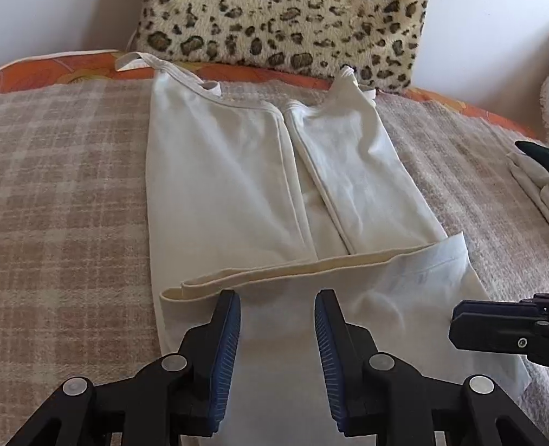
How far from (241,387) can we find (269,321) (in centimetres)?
3.2

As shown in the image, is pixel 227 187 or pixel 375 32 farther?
pixel 375 32

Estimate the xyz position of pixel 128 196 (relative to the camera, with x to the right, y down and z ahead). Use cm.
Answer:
(-8.5, -1.5, 18.2)

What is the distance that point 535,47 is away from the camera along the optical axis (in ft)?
1.622

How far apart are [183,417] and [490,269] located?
240mm

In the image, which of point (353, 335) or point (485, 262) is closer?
point (353, 335)

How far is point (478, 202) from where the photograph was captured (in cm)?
27.1

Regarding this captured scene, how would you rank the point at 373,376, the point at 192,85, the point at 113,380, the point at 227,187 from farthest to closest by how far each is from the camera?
the point at 192,85 → the point at 227,187 → the point at 113,380 → the point at 373,376

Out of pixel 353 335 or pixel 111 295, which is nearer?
pixel 353 335

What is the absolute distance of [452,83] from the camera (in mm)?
541

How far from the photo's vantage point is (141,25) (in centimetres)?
28.7

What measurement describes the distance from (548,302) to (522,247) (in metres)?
0.136

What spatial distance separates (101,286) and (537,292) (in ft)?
1.033

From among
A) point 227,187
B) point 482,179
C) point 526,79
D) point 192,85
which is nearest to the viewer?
point 227,187

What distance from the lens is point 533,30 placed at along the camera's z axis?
0.458m

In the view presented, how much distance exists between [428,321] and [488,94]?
2.127 feet

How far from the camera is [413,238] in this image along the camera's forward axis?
208 millimetres

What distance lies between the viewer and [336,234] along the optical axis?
194 mm

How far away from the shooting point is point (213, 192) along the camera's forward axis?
18.7 cm

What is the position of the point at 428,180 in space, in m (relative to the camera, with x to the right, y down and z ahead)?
(0.134, -0.036, 0.266)

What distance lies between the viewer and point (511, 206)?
287 millimetres

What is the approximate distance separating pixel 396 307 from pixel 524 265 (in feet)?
0.556

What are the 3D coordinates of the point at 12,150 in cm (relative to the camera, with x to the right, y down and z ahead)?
(-18.8, -5.0, 18.1)
